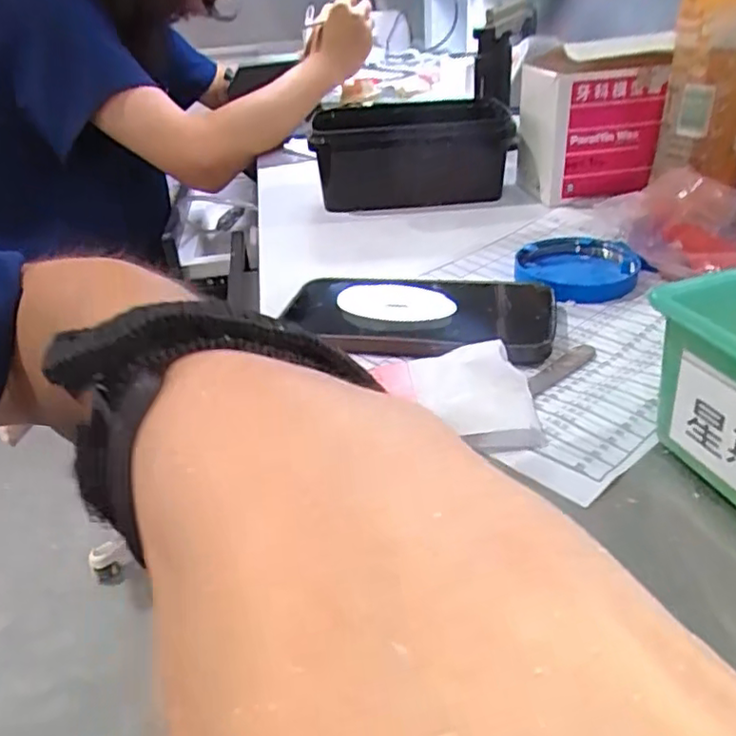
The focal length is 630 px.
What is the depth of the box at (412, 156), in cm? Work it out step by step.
Edge pixels: (308, 144), (516, 131)
True span ≈ 20.4 cm
Span in pixels = √((516 − 308)² + (144 − 131)²) = 208 px
Depth = focal length × true span / span in pixels = 630 × 20.4 / 208 = 61.8 cm
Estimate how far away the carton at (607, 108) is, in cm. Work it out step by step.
Edge pixels: (597, 40), (597, 197)
True span ≈ 13.9 cm
Span in pixels = 197 − 40 = 157 px
Depth = focal length × true span / span in pixels = 630 × 13.9 / 157 = 55.8 cm
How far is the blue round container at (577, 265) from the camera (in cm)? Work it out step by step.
Edge pixels: (514, 268), (640, 268)
True span ≈ 8.6 cm
Span in pixels = 640 − 514 = 126 px
Depth = focal length × true span / span in pixels = 630 × 8.6 / 126 = 43.0 cm
